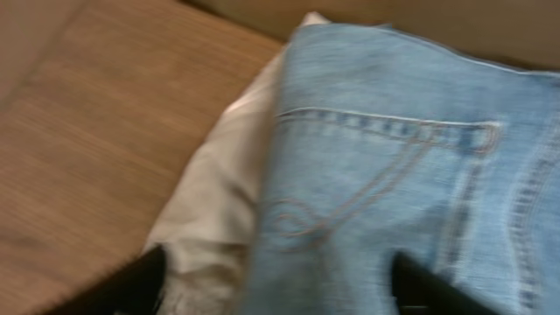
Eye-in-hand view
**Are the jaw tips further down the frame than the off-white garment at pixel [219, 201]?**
Yes.

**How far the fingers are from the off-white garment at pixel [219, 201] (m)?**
0.105 m, roughly.

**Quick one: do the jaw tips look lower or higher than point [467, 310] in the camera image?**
The jaw tips are higher in the camera image.

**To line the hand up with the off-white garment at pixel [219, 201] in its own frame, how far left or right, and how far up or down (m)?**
Shift 0.041 m to the left and 0.038 m down.

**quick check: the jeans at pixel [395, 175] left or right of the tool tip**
Going by the photo, right.

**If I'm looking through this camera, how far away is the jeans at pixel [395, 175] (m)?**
Roughly 0.159 m from the viewpoint.

